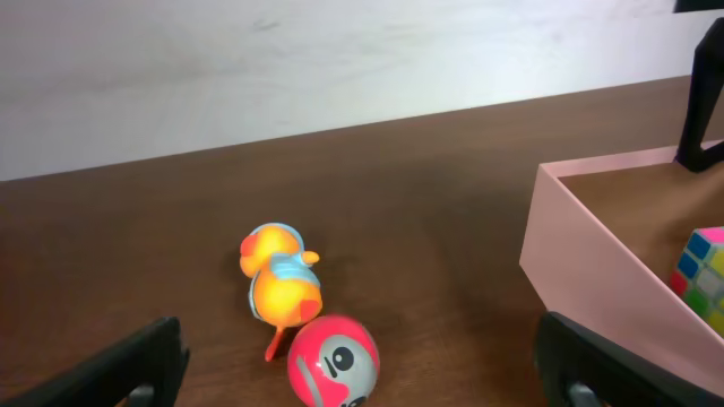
Work out how far the puzzle cube located at (x=697, y=277) is from the camera's viewpoint. In cm, please. around 23.4 cm
How far ahead along the tool axis is the ball located at (x=333, y=361) from the TCP? In cm, please. around 8.1 cm
What planar move lines the claw up with the ball located at (x=333, y=361), no forward motion? In cm, please. left: 1.7 cm, down: 10.4 cm
You're trying to reach the puzzle cube located at (x=697, y=277). Move left or right? right
